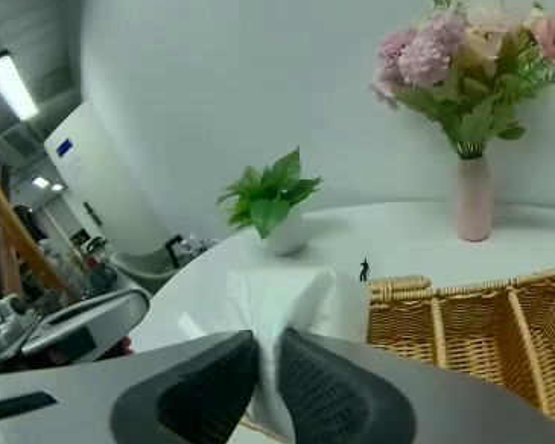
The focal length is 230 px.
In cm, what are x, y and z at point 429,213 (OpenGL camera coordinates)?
(29.1, 1.5, -39.7)

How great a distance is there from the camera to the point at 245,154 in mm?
717

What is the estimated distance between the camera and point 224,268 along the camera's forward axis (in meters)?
0.552

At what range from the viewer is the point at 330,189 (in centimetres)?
57.1

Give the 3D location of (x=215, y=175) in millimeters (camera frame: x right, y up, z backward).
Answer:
(-261, 195, -929)

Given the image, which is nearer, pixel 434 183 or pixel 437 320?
pixel 437 320

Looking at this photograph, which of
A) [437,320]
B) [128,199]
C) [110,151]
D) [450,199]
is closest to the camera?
[437,320]

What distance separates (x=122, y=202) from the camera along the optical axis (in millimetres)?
2423

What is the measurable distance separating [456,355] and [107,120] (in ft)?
8.759

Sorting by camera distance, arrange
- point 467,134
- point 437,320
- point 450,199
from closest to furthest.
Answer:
point 437,320 < point 467,134 < point 450,199

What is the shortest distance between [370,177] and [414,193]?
0.326 feet

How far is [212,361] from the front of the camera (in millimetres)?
76

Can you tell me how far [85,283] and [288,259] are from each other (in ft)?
10.941

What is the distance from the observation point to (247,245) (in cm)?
60.2

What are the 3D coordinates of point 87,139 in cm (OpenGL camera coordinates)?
(-216.8, 94.7, -206.2)

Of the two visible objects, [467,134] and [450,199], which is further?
[450,199]

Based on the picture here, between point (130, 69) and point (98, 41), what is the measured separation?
0.526m

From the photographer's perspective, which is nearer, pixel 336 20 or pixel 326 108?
pixel 336 20

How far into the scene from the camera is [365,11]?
0.923 ft

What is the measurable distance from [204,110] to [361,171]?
22.07 inches

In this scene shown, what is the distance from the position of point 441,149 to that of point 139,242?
3135 mm

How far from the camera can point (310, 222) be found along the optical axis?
1.852 feet

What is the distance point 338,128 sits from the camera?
1.502ft
